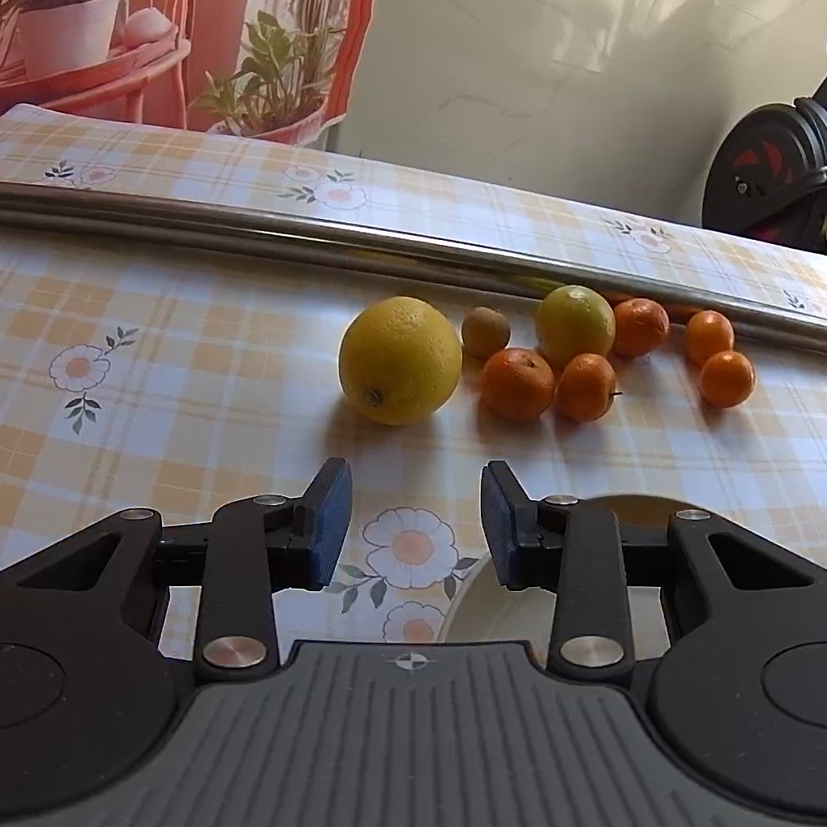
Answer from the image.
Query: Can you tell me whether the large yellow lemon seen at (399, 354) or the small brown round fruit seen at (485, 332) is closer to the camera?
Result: the large yellow lemon
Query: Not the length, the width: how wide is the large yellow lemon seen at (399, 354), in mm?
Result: 57 millimetres
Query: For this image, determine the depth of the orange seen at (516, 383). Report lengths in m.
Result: 0.290 metres
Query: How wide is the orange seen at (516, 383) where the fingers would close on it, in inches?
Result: 1.4 inches
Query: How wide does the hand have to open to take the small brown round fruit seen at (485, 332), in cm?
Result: 2.7 centimetres
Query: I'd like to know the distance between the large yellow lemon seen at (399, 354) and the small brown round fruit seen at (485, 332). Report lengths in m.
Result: 0.082 metres
